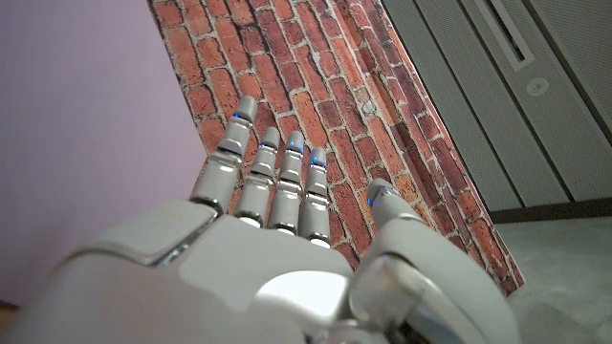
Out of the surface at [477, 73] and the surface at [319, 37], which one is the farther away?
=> The more distant is the surface at [477, 73].
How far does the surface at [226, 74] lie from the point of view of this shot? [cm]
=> Estimated at 61.5 cm.
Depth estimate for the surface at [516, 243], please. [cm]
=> 100.9 cm, roughly.
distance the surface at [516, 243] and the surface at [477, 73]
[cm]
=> Around 82.5 cm, point to point.
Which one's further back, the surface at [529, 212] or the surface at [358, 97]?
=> Farther: the surface at [529, 212]
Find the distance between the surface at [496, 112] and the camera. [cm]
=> Looks like 112.9 cm.
